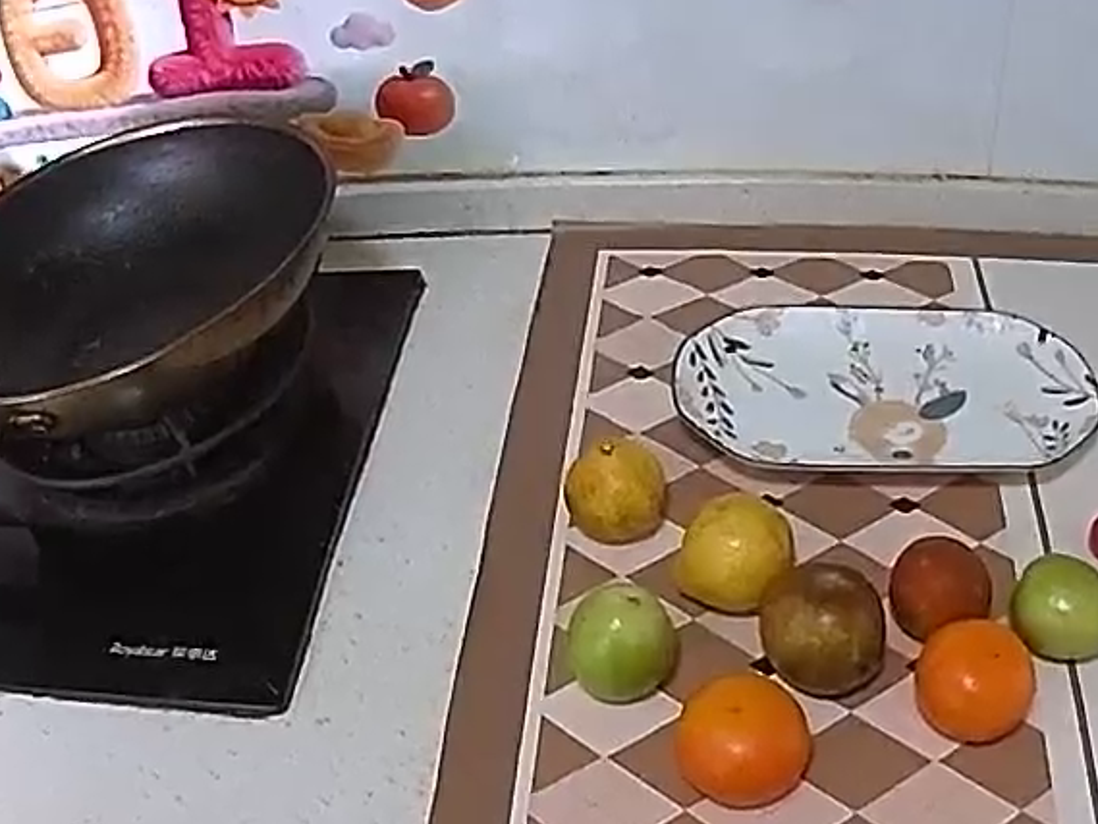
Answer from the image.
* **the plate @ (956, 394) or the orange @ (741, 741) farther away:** The plate.
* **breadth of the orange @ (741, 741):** 0.06 m.
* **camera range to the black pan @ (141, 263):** 0.78 m.
